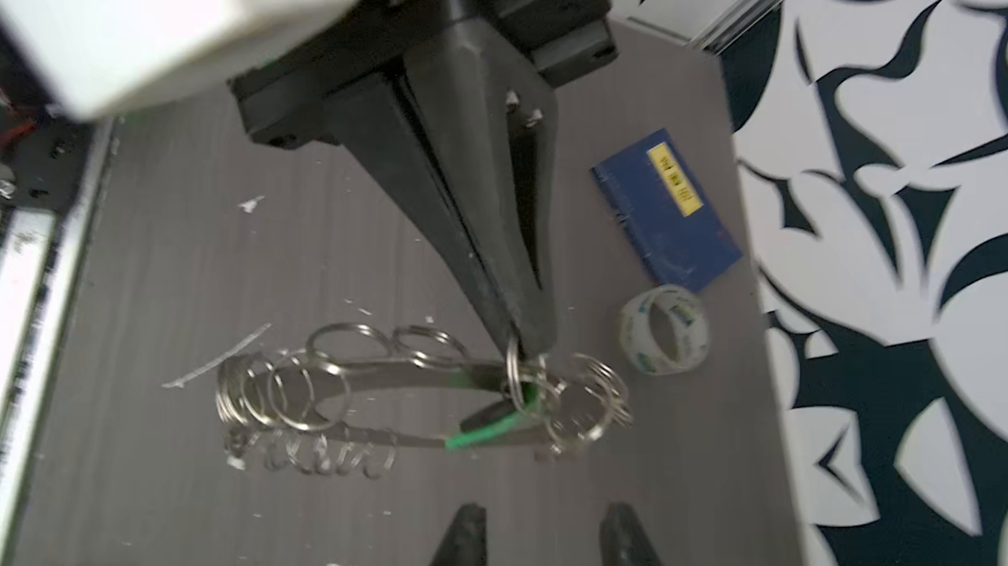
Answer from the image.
Q1. For someone behind the camera facing the same way, is the blue book on their right-hand side?
A1. yes

Q2. If the blue book slid sideways at a constant speed, which way, left or right, would get it out of the photo later?
A2. left

Q3. If the image is revealed gradually from the bottom up, which of the tape roll or the blue book appears first?
A3. the tape roll

